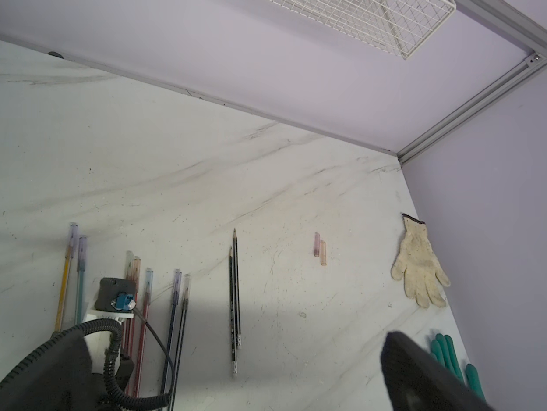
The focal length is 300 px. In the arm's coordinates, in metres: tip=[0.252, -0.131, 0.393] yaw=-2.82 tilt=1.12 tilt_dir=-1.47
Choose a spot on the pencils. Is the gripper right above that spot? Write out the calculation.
Pencils: pixel (145, 309)
Spot straight below the gripper: (118, 387)
Offset right in the picture ≈ 0.018 m
Offset up in the picture ≈ 0.088 m
Picture right, in the arm's axes = (cos(yaw), sin(yaw)) = (cos(-2.82), sin(-2.82)) = (-0.949, -0.316)
Picture up, in the arm's axes = (-sin(yaw), cos(yaw)) = (0.316, -0.949)
Move = offset right · picture right + offset up · picture up = 0.018 · (-0.949, -0.316) + 0.088 · (0.316, -0.949) = (0.011, -0.089) m
New position = tip + move = (0.252, -0.131) + (0.011, -0.089) = (0.263, -0.220) m
Distance to move = √(0.011² + (-0.089)²) = 0.090 m
Lined up (within 0.02 m)? 0.090 ≥ 0.02, so no
